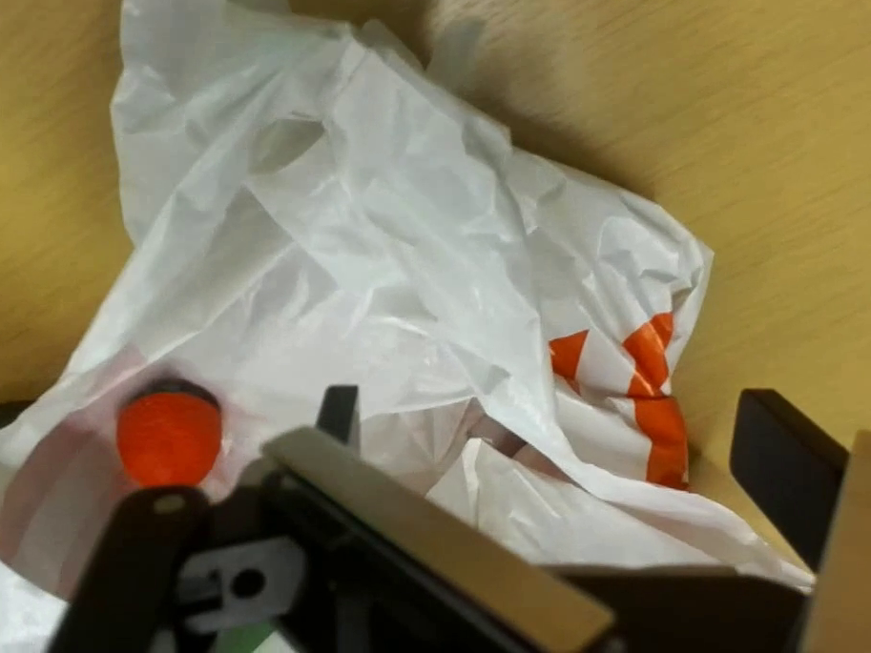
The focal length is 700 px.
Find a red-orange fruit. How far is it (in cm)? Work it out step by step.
Pixel: (169, 440)
Edges: (115, 432), (221, 432)
Apparent size = 221 − 115 = 106 px
Physical size ≈ 4.4 cm
Distance from the camera = focal length × physical size ÷ apparent size = 700 × 4.4 ÷ 106 = 29.1 cm
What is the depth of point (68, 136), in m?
0.264
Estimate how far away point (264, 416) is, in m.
0.330
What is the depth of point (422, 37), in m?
0.254
